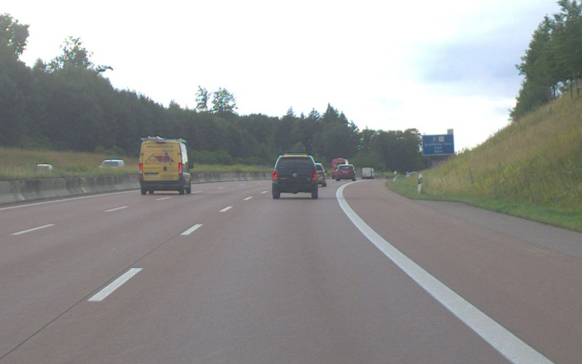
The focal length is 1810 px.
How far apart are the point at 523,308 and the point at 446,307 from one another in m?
0.80

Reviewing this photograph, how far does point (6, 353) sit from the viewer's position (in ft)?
46.5

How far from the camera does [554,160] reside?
7110 cm

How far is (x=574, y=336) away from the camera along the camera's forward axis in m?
15.8

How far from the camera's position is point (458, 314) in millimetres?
18003

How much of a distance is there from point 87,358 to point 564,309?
21.2ft

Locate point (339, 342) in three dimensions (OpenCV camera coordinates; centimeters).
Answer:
(41, 134, 1516)

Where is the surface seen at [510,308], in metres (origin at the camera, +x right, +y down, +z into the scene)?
(2.26, 1.29, 18.69)

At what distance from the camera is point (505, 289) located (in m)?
21.3

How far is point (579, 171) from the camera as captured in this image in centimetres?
6535

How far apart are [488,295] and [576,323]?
11.0 ft

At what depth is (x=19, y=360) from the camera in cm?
1364

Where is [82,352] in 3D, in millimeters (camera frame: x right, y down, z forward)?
(-1647, 1334, 14248)

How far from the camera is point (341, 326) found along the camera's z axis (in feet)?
54.8

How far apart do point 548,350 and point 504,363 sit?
1.11m

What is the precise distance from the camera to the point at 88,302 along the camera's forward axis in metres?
18.9
